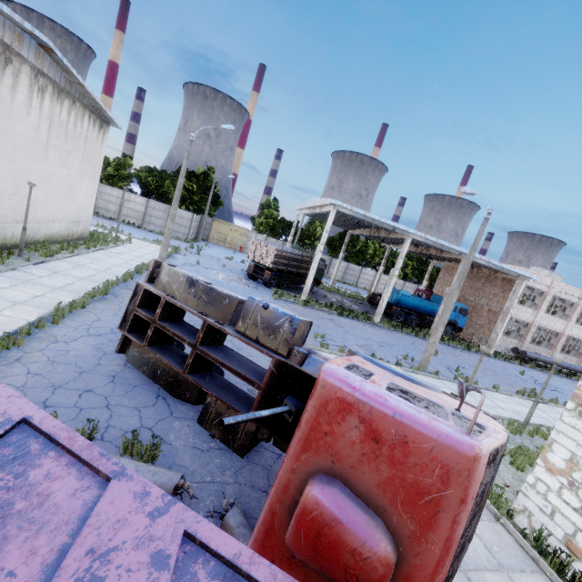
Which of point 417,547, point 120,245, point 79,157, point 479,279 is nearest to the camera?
point 417,547

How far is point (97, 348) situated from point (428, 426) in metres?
8.57

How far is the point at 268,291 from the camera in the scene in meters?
23.6

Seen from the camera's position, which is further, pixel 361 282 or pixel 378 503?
pixel 361 282

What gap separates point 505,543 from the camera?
19.8 ft

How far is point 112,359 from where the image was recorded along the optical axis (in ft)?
25.8

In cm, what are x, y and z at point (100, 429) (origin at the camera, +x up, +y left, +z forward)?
(-265, 364, 557)

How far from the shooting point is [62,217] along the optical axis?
17016mm

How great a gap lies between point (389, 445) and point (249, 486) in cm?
369

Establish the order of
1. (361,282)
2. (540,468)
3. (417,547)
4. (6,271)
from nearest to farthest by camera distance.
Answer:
1. (417,547)
2. (540,468)
3. (6,271)
4. (361,282)

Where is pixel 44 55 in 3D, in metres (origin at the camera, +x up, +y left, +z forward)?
(10.02, 10.53, 12.41)

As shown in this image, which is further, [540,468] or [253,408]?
[540,468]

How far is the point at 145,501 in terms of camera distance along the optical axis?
1.39 m

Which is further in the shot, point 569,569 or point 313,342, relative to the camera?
point 313,342

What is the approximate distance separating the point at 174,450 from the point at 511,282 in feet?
112

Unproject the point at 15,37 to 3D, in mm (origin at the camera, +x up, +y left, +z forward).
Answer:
(9465, 10280, 10875)

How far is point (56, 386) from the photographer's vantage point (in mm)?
6289

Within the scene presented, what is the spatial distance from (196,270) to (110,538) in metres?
22.4

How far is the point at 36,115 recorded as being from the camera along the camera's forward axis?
42.4ft

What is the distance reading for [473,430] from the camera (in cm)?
363

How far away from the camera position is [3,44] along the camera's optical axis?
34.3 ft

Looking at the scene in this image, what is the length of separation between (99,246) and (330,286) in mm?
25545

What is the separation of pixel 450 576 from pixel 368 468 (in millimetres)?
2090
